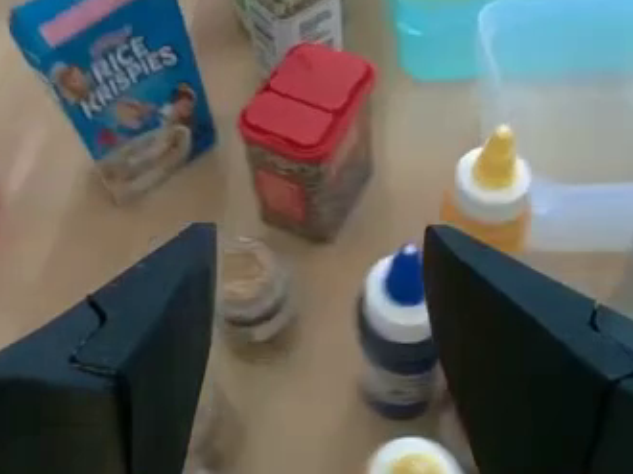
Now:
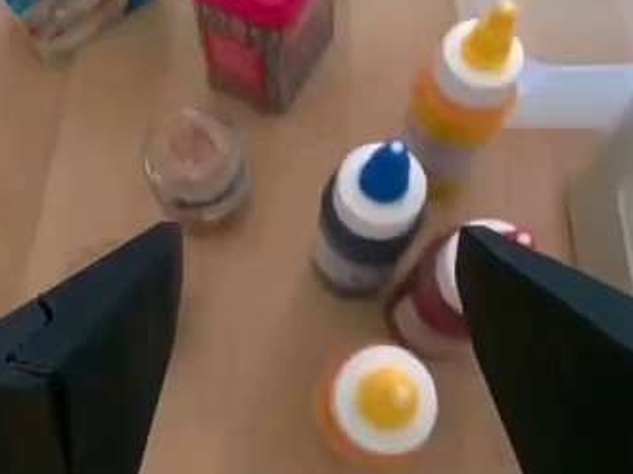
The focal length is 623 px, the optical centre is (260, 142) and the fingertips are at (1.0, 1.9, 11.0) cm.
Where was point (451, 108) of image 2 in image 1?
[470, 224]
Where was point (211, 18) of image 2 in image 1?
[260, 159]
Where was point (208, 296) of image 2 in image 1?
[259, 418]
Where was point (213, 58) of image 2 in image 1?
[263, 194]
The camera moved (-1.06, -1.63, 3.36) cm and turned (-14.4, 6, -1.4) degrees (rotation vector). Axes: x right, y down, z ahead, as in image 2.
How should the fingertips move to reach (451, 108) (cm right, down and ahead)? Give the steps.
Match in image 1: (470, 224)
Lens distortion: small
With the camera's turn undone = (470, 224) rotated by (14.4, -6, 1.4) degrees = (399, 71)
Parallax in x = 399 - 451 = -52 px
Pixels from centre = 399 - 260 = 139 px
Depth = (focal length · move right - pixels from centre · move ahead) / parallax = (623 · (-1.06) - 139 · 3.36) / (-52) = (-660.38 - 467.04) / (-52) = -1127.42 / (-52) = 21.7 cm
Right of the camera = (x - centre x) · depth / focal length = (451 - 260) · 21.7 / 623 = 6.7 cm
Down from the camera = (y - centre y) · depth / focal length = (108 - 142) · 21.7 / 623 = -1.2 cm
From the fingertips = (right, down, depth) - fingertips = (6.7, -1.2, 21.7) - (1.0, 1.9, 11.0) = (5.7, -3.1, 10.7) cm
Between the fingers? no
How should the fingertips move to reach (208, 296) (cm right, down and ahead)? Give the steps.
Match in image 1: (259, 418)
Lens distortion: small
With the camera's turn undone = (259, 418) rotated by (14.4, -6, 1.4) degrees = (191, 246)
Parallax in y = 246 - 296 = -50 px
Pixels from centre = 246 - 142 = 104 px
Depth = (focal length · move down - pixels from centre · move ahead) / parallax = (623 · (-1.63) - 104 · 3.36) / (-50) = (-1015.49 - 349.44) / (-50) = -1364.93 / (-50) = 27.3 cm
Right of the camera = (x - centre x) · depth / focal length = (208 - 260) · 27.3 / 623 = -2.3 cm
Down from the camera = (y - centre y) · depth / focal length = (296 - 142) · 27.3 / 623 = 6.7 cm
From the fingertips = (right, down, depth) - fingertips = (-2.3, 6.7, 27.3) - (1.0, 1.9, 11.0) = (-3.3, 4.8, 16.3) cm
Between the fingers? no
